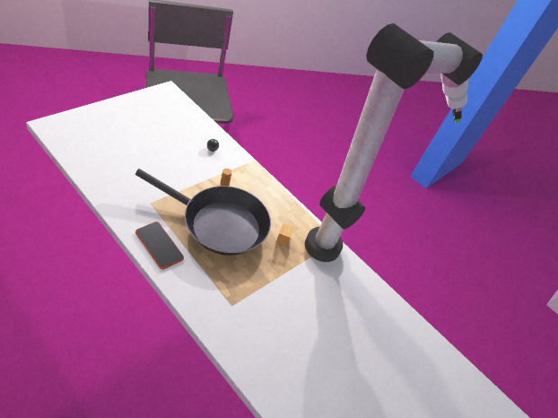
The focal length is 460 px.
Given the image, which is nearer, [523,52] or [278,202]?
[278,202]

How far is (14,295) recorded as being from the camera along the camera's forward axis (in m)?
2.010

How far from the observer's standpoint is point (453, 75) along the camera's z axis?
102.4 centimetres

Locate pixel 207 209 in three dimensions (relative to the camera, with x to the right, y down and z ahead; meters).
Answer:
(-0.206, 0.001, 1.326)

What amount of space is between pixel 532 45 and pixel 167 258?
2.347 m

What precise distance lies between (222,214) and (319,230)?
11.27 inches

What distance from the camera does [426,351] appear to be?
118.4 centimetres

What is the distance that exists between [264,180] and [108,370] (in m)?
1.086

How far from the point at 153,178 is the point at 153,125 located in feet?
1.042

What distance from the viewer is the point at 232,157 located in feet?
4.918

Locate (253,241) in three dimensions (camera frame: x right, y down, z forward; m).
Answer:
(-0.072, 0.092, 1.286)

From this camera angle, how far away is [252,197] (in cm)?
134.7

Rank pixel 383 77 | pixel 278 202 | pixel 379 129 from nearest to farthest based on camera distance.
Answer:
pixel 383 77, pixel 379 129, pixel 278 202

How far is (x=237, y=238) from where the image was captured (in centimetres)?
128.2

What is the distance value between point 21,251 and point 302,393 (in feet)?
5.561

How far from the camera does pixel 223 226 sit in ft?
4.259

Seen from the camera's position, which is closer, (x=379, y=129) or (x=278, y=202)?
(x=379, y=129)

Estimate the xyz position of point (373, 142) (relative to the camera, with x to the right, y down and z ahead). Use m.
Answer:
(0.200, -0.141, 0.969)

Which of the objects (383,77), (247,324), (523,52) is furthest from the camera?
(523,52)

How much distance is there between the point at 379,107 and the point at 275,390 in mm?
654

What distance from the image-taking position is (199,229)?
1.273 metres

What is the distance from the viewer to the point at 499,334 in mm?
2453
